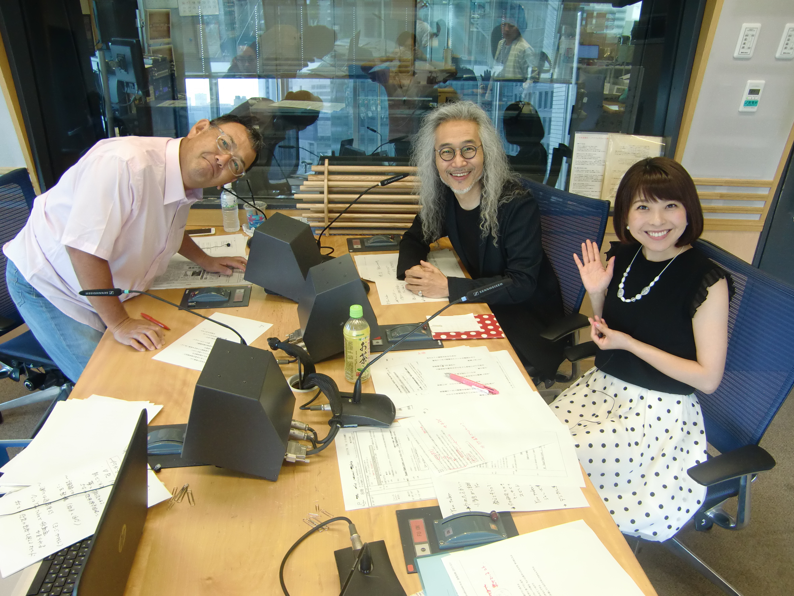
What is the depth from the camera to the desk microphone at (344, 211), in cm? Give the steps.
Edges: (318, 247), (407, 172)
Real span parallel to the image plane ≈ 42.0 cm
Span in pixels = sqrt((407 - 318)^2 + (247 - 172)^2) = 116 px
Focal length ≈ 640 px
Distance from the camera = focal length * real span / span in pixels = 640 * 42.0 / 116 = 231.7 cm
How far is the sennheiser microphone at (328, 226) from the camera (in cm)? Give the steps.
Edges: (317, 246), (406, 173)
Real span parallel to the image plane ≈ 41.8 cm
Span in pixels = sqrt((406 - 317)^2 + (246 - 173)^2) = 115 px
Distance from the camera = focal length * real span / span in pixels = 640 * 41.8 / 115 = 232.6 cm
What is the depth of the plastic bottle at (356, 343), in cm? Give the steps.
Edges: (354, 304), (354, 381)
Real span parallel to the image plane ≈ 20.0 cm
Span in pixels = 381 - 304 = 77 px
Distance from the camera = focal length * real span / span in pixels = 640 * 20.0 / 77 = 166.2 cm
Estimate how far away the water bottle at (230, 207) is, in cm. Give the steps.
Edges: (227, 183), (232, 232)
Real span parallel to the image plane ≈ 20.4 cm
Span in pixels = sqrt((232 - 227)^2 + (232 - 183)^2) = 49 px
Distance from the camera = focal length * real span / span in pixels = 640 * 20.4 / 49 = 266.4 cm
